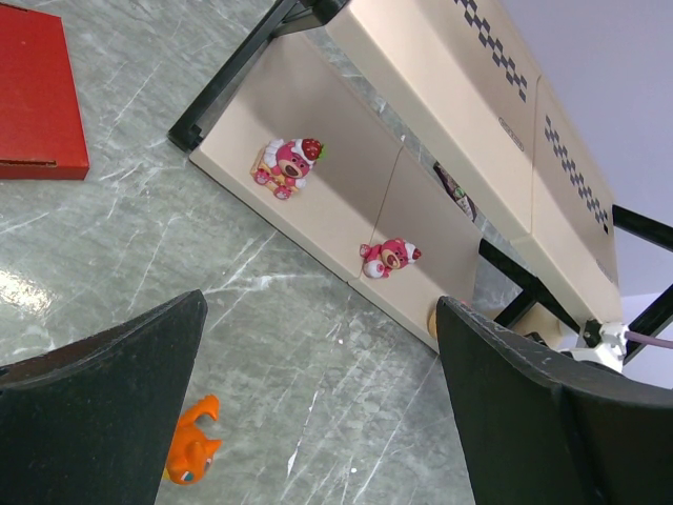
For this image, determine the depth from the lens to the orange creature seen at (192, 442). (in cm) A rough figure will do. Roughly 30 cm.
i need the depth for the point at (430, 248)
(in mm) Maybe 606 mm.
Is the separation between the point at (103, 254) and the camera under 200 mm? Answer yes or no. No
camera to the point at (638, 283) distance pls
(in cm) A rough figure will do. It's roughly 87 cm from the lens.
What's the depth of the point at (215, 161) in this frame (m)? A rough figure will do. The point at (215, 161) sits about 0.39 m away.
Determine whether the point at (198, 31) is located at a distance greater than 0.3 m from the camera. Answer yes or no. Yes
